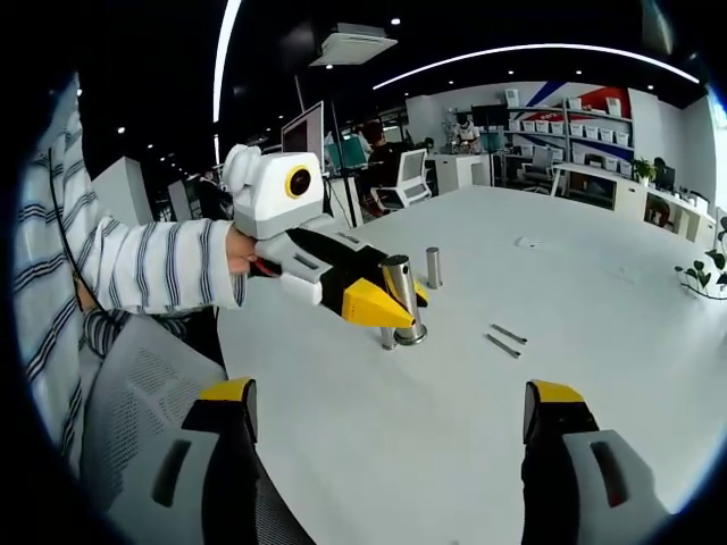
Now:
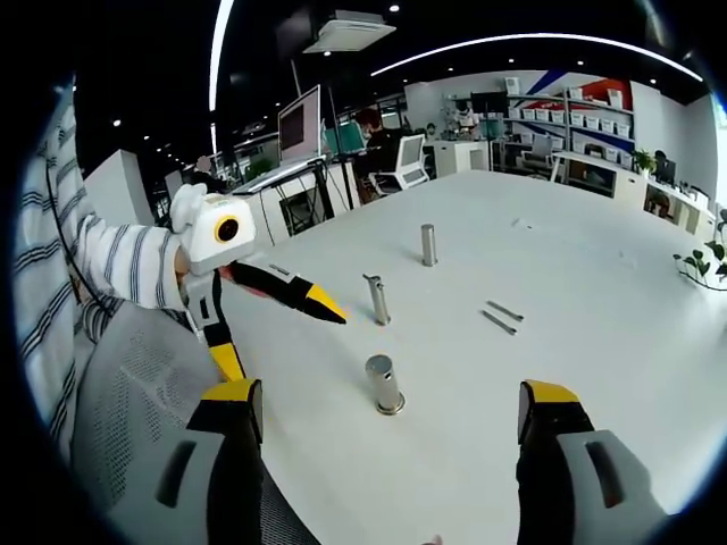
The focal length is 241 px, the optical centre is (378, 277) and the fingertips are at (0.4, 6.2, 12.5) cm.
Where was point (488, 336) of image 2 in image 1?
[492, 359]
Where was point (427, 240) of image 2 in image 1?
[432, 262]
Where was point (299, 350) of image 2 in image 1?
[303, 369]
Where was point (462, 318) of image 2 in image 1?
[467, 342]
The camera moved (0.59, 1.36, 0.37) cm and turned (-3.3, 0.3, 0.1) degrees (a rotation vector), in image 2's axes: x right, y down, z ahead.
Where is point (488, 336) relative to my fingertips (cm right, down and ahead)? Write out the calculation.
In image 1: (492, 359)
Lens distortion: too large to triangulate
Depth ≈ 24.0 cm
Right of the camera ≈ 12.1 cm
Down from the camera ≈ 6.4 cm
From the fingertips = (right, down, depth) - fingertips = (12.1, 6.4, 24.0) - (0.4, 6.2, 12.5) = (11.7, 0.2, 11.5) cm
Between the fingers? no
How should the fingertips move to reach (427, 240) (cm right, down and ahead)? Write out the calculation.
In image 1: (432, 262)
Lens distortion: small
Without the rotation = (432, 262) rotated by (3.3, -0.3, -0.1) degrees = (431, 248)
Parallax in y = 248 - 240 = 8 px, too small to triangulate
Depth ≈ 35.4 cm
Right of the camera ≈ 7.4 cm
Down from the camera ≈ -5.7 cm
From the fingertips = (right, down, depth) - fingertips = (7.4, -5.7, 35.4) - (0.4, 6.2, 12.5) = (7.0, -11.9, 22.9) cm
Between the fingers? no
